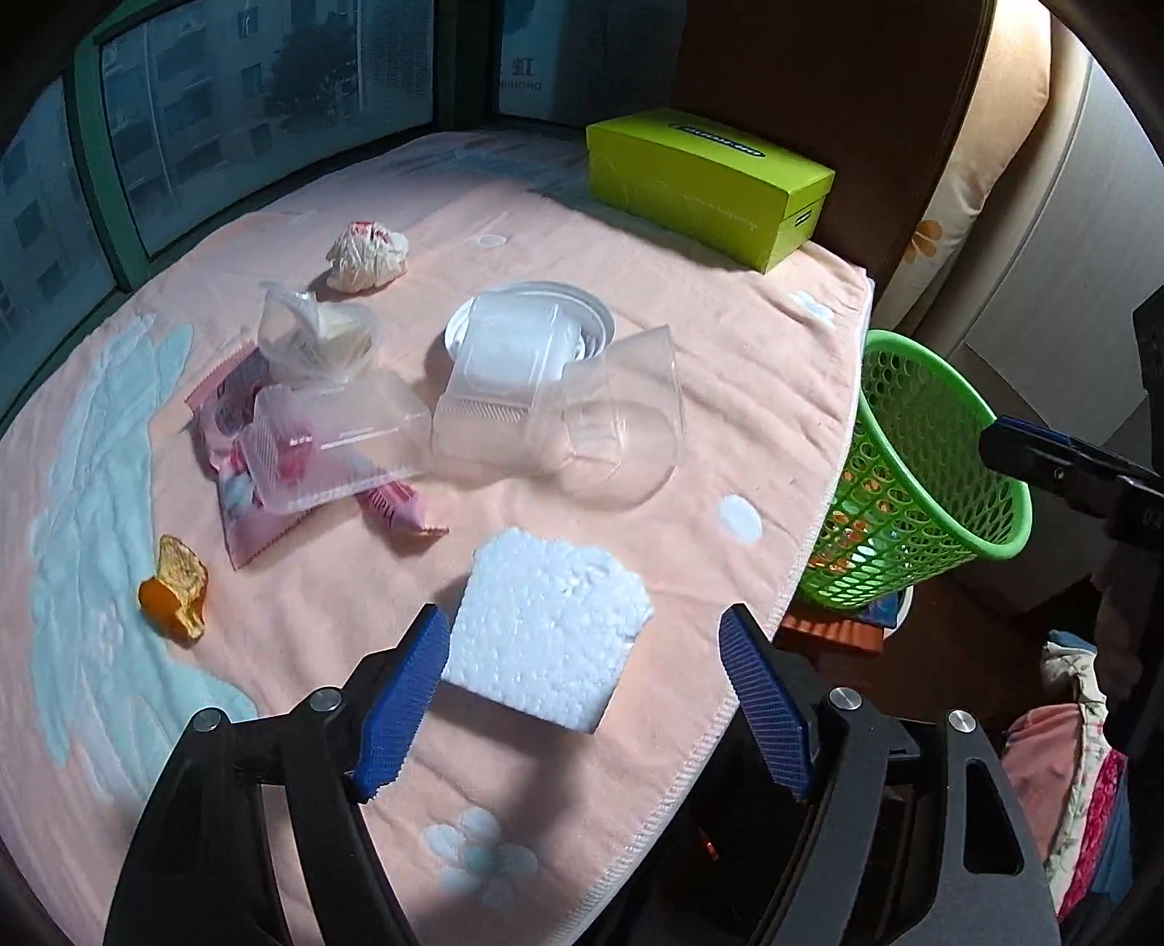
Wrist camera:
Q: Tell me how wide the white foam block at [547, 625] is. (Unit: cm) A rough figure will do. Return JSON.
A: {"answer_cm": 6}
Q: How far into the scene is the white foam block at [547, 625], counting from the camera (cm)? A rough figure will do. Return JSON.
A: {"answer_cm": 14}
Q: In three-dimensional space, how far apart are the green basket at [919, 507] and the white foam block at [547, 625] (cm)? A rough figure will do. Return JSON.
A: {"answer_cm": 29}
